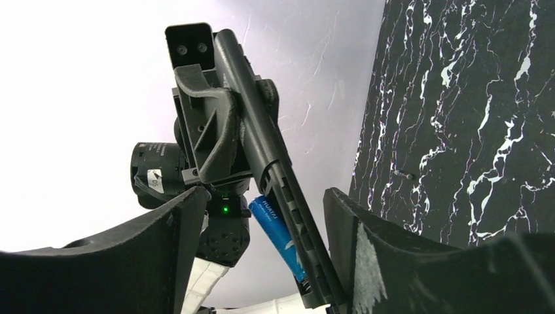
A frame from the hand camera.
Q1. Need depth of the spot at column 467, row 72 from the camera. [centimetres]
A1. Approximately 42.8cm.

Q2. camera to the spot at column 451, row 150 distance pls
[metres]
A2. I'd say 0.439m.

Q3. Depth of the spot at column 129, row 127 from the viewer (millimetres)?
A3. It's 645mm away.

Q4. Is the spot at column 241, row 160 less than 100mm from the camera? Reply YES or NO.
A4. NO

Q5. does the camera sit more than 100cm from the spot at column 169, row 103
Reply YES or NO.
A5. NO

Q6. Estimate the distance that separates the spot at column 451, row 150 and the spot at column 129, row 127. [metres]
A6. They're about 0.647m apart.

